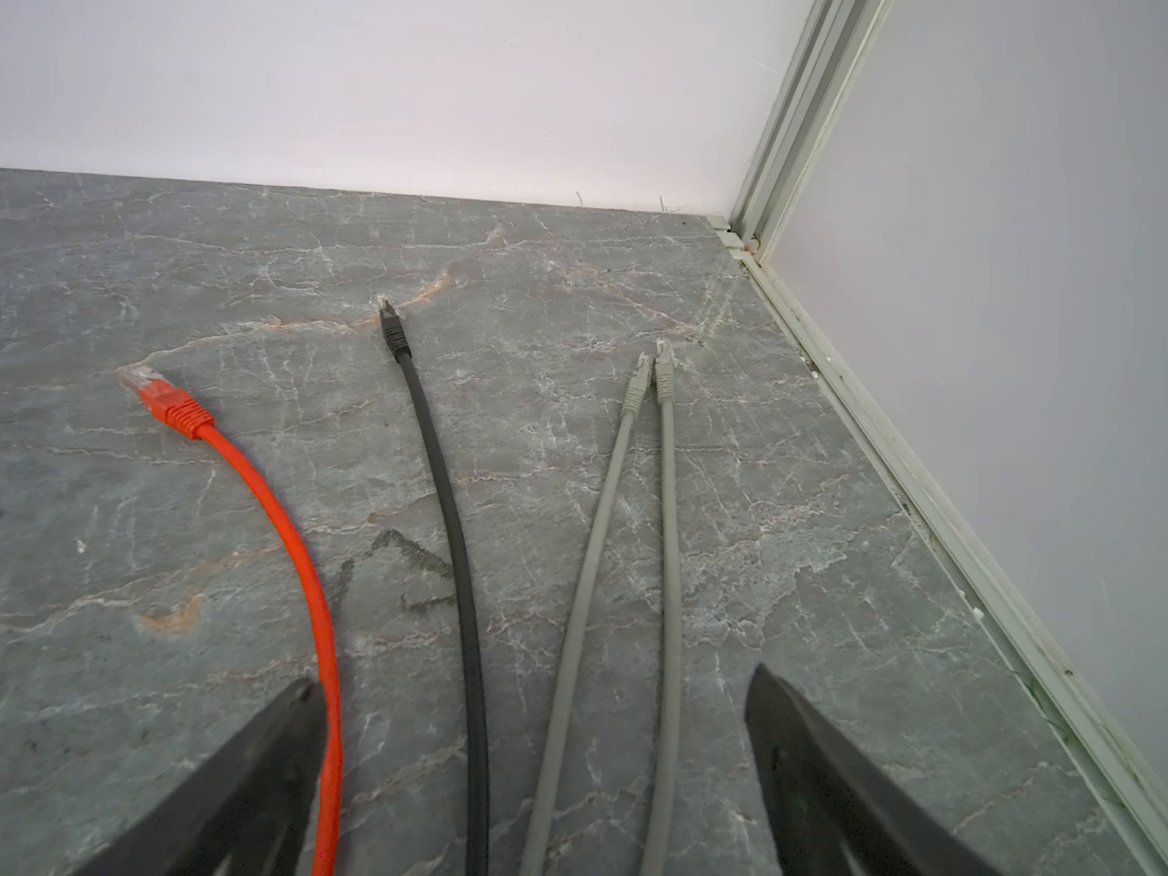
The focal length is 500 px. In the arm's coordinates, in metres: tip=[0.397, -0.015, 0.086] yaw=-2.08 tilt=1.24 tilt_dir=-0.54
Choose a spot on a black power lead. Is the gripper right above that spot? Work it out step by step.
Black power lead: pixel (478, 744)
Where the gripper would land: (510, 788)
Error right in the image ≈ -0.010 m
Error up in the image ≈ 0.010 m
Image right, in the arm's axes = (cos(yaw), sin(yaw)) = (cos(-2.08), sin(-2.08)) = (-0.487, -0.873)
Image up, in the arm's axes = (-sin(yaw), cos(yaw)) = (0.873, -0.487)
Move = error right × image right + error up × image up = -0.010 × (-0.487, -0.873) + 0.010 × (0.873, -0.487) = (0.014, 0.004) m
Goal = tip + move = (0.397, -0.015) + (0.014, 0.004) = (0.411, -0.011) m
Distance to move = √(0.014² + 0.004²) = 0.015 m
Lined up (within 0.02 m)? 0.015 < 0.02, so yes
